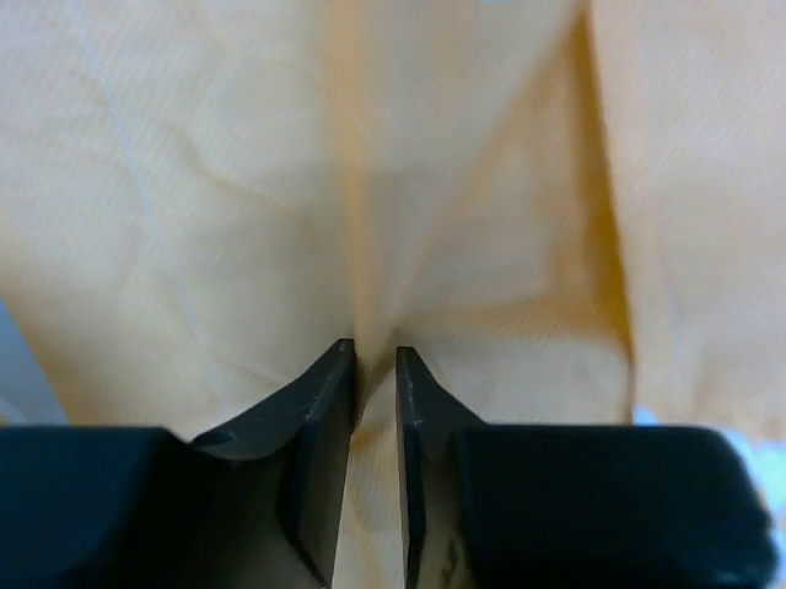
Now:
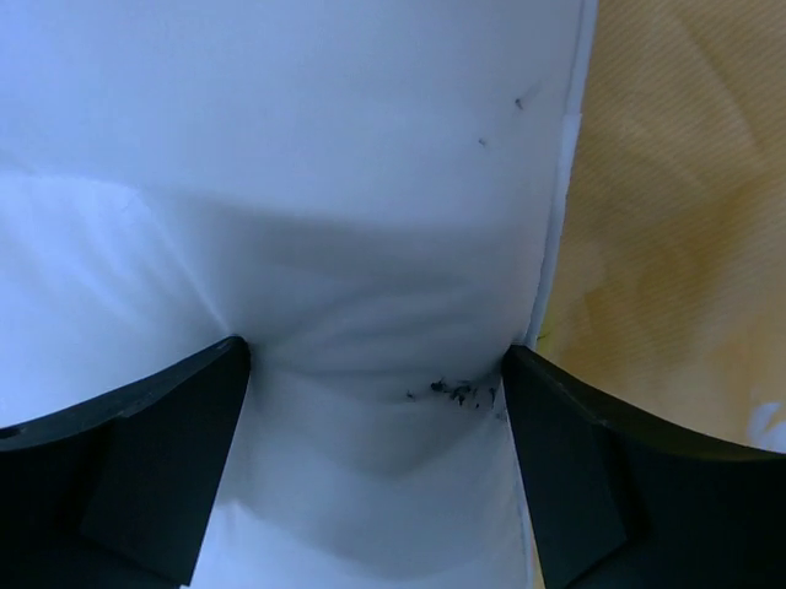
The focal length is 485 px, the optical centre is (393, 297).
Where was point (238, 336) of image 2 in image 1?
moved
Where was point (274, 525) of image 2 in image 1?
out of view
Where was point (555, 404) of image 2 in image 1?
on the gripper
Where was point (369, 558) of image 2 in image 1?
out of view
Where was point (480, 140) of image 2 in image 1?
out of view
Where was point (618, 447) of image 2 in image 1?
on the gripper
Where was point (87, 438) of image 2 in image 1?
on the gripper
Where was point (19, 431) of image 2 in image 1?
on the gripper
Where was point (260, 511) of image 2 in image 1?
out of view
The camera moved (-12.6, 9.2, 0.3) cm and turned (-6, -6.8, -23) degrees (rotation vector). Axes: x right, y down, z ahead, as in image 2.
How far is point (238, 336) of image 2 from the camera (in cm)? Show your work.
In image 1: it moved, so can't triangulate
Depth by eye ≈ 14.8 cm
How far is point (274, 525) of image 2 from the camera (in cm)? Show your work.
In image 1: out of view, so can't triangulate
Depth by eye ≈ 16.6 cm
